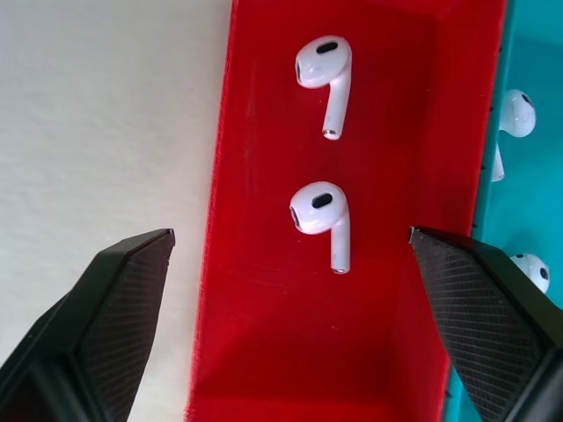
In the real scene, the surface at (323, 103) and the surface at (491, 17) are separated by 7 cm, point to point.
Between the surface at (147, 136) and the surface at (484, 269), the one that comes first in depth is the surface at (484, 269).
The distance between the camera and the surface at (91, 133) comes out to 16 cm.
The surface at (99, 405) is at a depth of 6 cm.
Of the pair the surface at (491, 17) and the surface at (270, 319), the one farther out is the surface at (270, 319).
